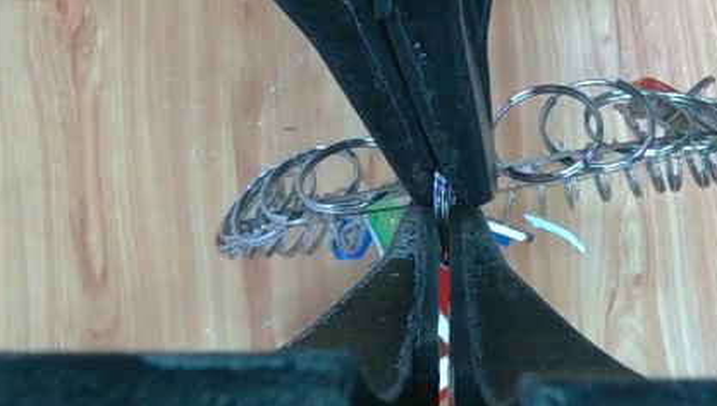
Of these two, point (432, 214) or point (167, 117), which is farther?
point (167, 117)

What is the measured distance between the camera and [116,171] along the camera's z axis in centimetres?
42.7

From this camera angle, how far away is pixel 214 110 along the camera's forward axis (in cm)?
41.0

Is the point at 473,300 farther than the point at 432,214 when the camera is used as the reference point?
No

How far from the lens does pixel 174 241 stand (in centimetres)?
41.6

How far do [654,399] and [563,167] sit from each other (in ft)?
0.374

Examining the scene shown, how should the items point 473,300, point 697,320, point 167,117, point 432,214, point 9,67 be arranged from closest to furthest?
point 473,300, point 432,214, point 697,320, point 167,117, point 9,67

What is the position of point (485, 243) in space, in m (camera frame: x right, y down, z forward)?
(0.020, 0.006, 0.118)

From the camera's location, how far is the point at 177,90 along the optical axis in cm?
41.7

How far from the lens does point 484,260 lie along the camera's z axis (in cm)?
11.1

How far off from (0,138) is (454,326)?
1.383ft

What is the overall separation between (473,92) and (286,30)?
30.8cm

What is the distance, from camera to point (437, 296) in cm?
10.0

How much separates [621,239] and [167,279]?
237mm

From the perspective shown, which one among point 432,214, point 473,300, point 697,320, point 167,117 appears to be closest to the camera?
point 473,300

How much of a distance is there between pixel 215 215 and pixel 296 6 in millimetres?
322

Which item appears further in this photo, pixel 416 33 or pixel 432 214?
pixel 432 214

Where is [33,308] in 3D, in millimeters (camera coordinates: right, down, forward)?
(-176, 57, 440)

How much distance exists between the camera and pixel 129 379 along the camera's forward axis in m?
0.036

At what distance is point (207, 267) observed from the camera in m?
0.410

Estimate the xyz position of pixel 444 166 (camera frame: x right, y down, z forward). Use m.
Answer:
(0.014, -0.006, 0.117)

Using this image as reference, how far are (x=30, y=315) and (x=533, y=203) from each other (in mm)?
283

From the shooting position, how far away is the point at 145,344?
1.377 feet
